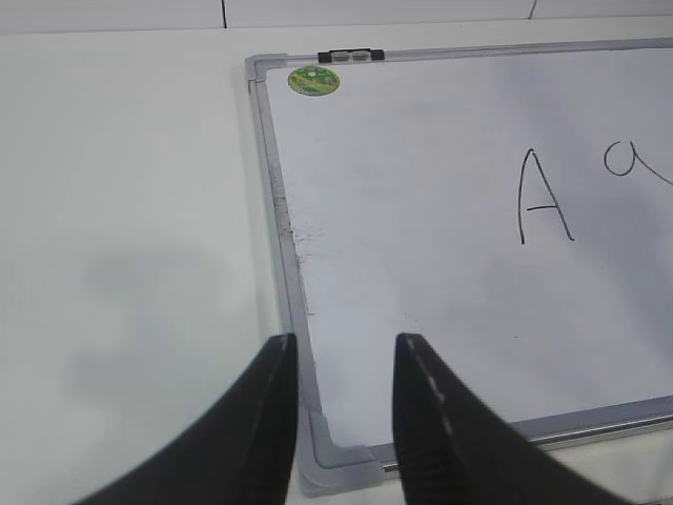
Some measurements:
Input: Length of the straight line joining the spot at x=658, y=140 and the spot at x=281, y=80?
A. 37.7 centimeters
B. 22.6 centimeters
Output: A
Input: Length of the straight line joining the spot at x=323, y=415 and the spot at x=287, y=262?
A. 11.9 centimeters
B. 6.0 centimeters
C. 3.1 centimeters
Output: A
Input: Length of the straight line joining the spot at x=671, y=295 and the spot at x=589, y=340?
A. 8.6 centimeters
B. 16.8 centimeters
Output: A
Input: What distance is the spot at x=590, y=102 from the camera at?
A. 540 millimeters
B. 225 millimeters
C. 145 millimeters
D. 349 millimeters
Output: A
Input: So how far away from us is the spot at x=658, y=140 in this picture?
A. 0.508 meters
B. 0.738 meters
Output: A
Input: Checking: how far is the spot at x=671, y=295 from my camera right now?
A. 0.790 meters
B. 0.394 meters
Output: B
